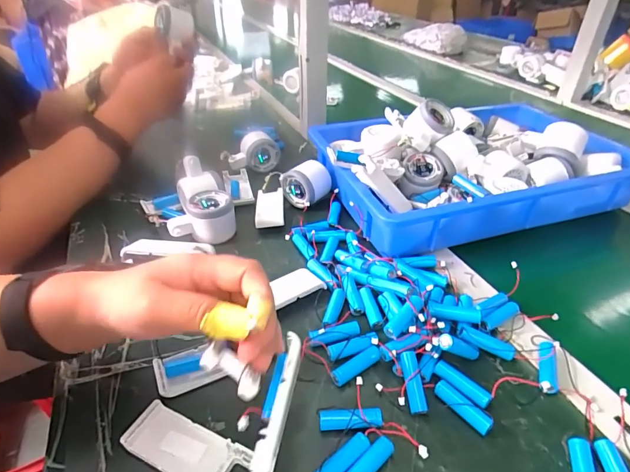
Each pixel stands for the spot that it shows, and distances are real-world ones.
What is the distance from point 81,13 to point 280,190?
163.4 centimetres

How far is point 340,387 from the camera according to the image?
0.356 meters

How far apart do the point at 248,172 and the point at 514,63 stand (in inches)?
38.40

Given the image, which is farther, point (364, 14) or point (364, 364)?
point (364, 14)

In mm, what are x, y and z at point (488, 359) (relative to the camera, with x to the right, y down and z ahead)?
(166, 118, 381)

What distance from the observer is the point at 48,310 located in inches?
11.23

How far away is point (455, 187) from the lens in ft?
1.682

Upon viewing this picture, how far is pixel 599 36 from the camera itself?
898 mm

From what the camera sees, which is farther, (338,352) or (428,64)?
(428,64)

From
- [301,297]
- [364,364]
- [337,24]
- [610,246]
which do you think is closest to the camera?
[364,364]

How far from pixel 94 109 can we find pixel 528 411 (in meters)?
0.784

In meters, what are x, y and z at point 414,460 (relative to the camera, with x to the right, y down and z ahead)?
(0.076, 0.171, 0.304)

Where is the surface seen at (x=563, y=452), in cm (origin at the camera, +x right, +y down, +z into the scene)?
(19.4, 16.9, 31.0)

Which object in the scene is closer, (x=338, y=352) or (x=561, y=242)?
(x=338, y=352)

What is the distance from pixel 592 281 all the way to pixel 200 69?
1.075 metres

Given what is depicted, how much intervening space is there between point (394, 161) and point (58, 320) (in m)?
0.423

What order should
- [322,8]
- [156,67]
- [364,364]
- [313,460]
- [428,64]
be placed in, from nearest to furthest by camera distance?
[313,460]
[364,364]
[156,67]
[322,8]
[428,64]

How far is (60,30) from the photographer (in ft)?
5.596

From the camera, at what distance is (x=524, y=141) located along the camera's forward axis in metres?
0.600

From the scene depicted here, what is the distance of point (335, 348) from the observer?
38.1cm

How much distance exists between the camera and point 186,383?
14.13 inches

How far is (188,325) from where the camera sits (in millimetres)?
241

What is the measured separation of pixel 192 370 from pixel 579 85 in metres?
1.031
